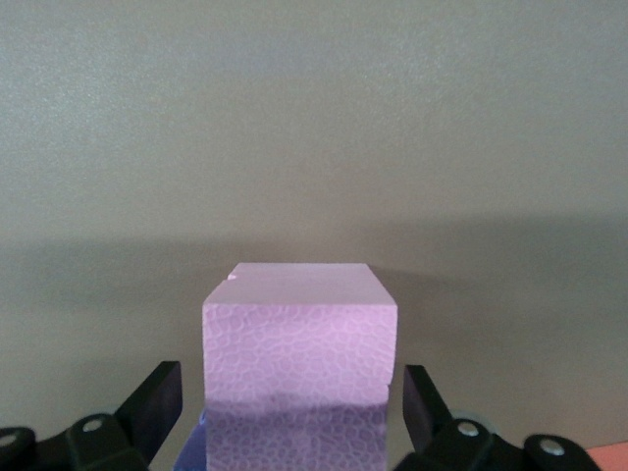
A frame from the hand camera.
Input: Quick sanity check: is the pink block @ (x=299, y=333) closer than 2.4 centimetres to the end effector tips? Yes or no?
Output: No.
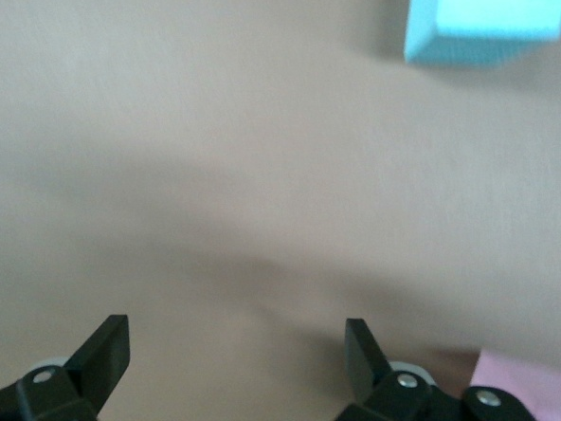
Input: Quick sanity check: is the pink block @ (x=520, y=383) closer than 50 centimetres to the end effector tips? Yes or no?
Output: Yes.
